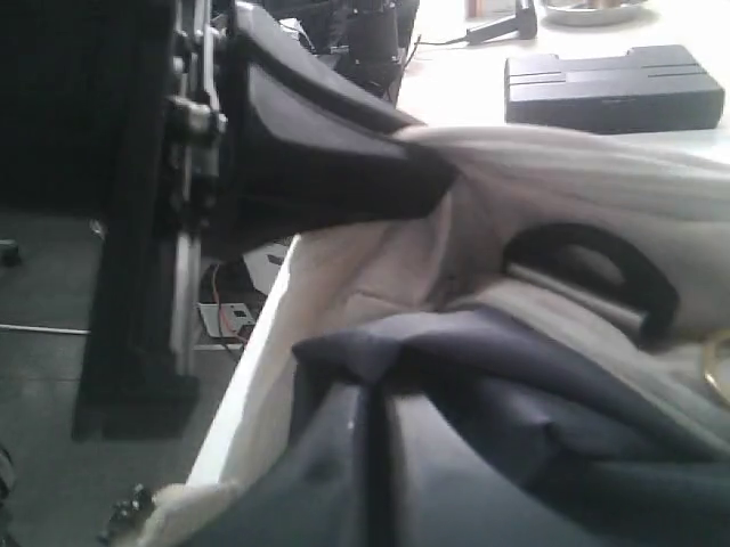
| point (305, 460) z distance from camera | 79 mm. |
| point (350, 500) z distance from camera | 68 mm. |
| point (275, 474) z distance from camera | 76 mm. |
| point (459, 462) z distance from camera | 77 mm. |
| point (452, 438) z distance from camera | 84 mm. |
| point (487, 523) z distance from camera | 61 mm. |
